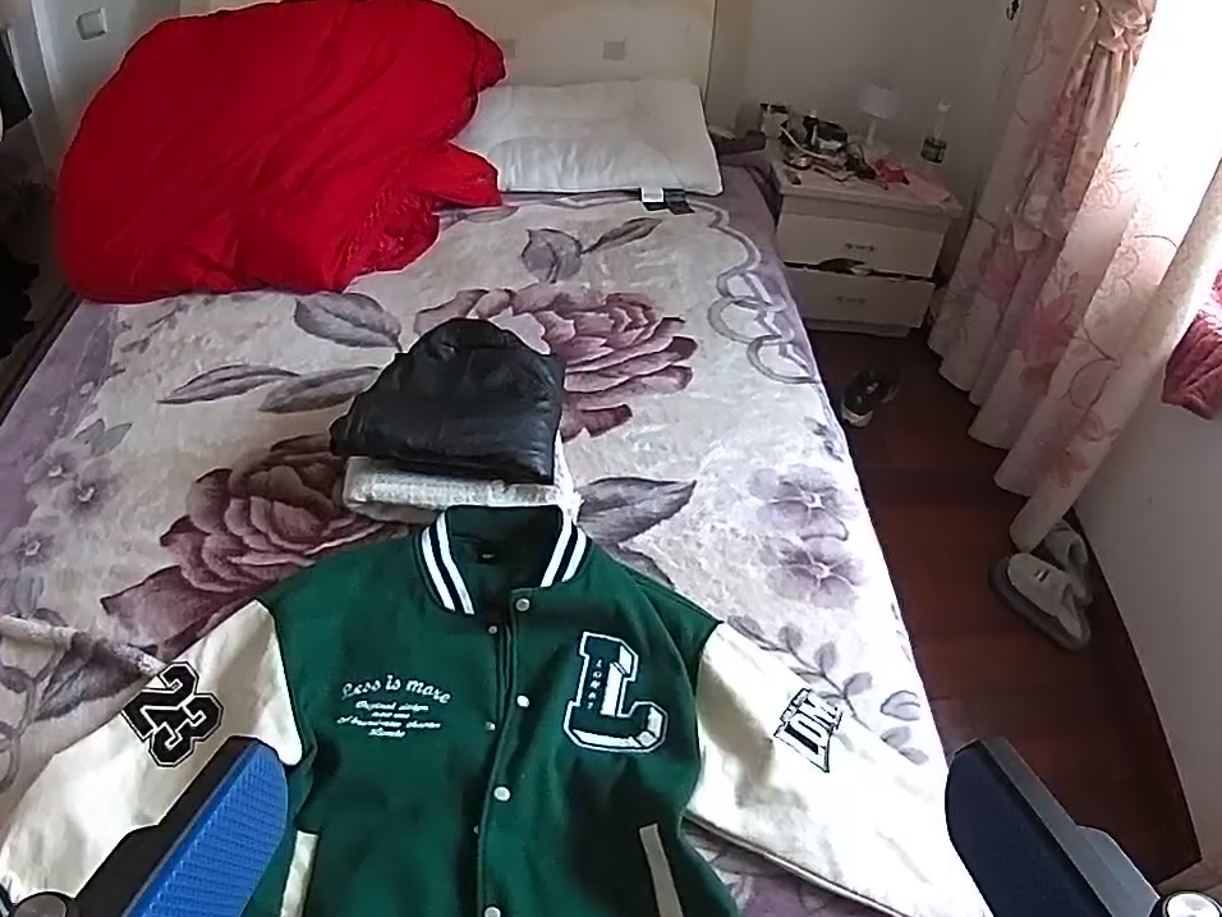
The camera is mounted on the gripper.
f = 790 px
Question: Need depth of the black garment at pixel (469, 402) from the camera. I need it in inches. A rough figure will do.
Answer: 37

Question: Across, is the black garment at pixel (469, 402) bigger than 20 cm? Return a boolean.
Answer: True

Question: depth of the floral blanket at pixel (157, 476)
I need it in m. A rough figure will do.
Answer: 0.99

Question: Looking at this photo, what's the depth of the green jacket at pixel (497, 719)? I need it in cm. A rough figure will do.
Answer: 78

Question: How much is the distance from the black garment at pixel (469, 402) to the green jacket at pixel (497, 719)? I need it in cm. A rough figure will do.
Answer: 38

